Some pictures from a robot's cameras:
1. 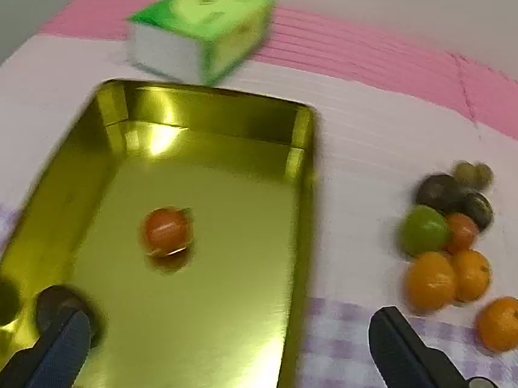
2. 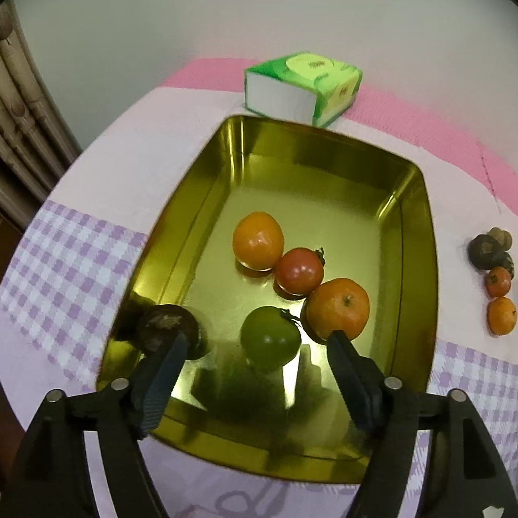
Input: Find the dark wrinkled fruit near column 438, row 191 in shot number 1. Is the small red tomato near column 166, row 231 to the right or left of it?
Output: Left
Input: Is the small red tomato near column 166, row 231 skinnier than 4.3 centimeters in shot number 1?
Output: Yes
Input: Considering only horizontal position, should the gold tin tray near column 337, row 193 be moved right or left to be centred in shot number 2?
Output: Left
